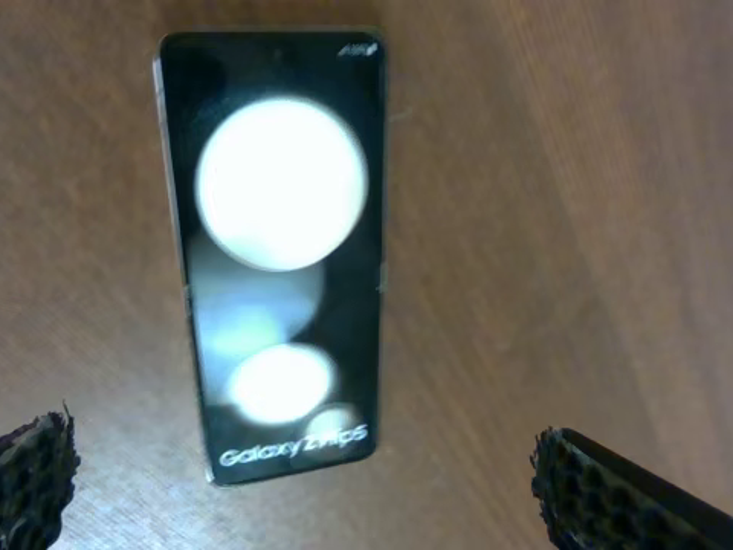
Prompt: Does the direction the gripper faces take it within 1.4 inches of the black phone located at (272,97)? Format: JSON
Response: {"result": false}

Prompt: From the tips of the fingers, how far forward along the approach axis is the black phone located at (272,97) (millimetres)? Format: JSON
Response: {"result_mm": 92}

